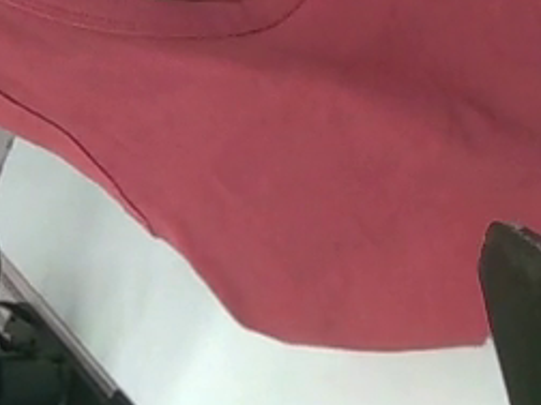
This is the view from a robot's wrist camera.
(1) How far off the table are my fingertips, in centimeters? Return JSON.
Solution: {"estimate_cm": 28.3}
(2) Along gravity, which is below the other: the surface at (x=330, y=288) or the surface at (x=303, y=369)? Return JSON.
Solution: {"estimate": "surface at (x=303, y=369)"}
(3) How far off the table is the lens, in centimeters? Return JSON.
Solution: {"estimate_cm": 38.6}
